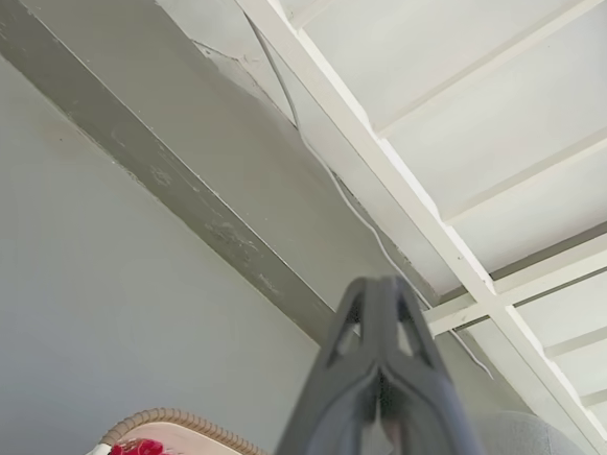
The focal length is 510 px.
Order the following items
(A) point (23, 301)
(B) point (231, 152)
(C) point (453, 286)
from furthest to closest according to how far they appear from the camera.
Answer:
1. (C) point (453, 286)
2. (B) point (231, 152)
3. (A) point (23, 301)

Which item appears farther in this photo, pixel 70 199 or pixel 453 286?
pixel 453 286

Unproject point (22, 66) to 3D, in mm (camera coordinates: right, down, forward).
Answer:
(-339, -195, 662)

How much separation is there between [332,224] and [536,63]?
47.3cm

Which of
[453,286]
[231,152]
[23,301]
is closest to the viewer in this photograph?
[23,301]

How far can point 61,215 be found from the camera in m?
0.615

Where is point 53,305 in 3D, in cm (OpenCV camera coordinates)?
(-26.0, 8.2, 55.3)

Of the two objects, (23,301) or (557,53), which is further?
(557,53)

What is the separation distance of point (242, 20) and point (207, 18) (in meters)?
0.058

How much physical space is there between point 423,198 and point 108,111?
0.471 metres

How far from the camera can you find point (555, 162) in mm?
743

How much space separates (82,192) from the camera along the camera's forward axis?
0.649m

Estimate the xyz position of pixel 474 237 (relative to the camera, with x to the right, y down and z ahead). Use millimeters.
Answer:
(393, 22, 1143)

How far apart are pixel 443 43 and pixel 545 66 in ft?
0.632

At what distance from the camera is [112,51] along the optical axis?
0.701 meters

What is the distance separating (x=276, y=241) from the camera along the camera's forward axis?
77.7 centimetres

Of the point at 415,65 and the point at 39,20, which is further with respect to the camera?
the point at 415,65

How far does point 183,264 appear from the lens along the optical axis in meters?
0.718

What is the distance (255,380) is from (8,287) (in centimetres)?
32.8

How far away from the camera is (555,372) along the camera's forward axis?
0.980m

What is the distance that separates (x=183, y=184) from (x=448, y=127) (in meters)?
0.557

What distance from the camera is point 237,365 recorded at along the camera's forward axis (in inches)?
27.63

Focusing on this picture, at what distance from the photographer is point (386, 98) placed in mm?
1003
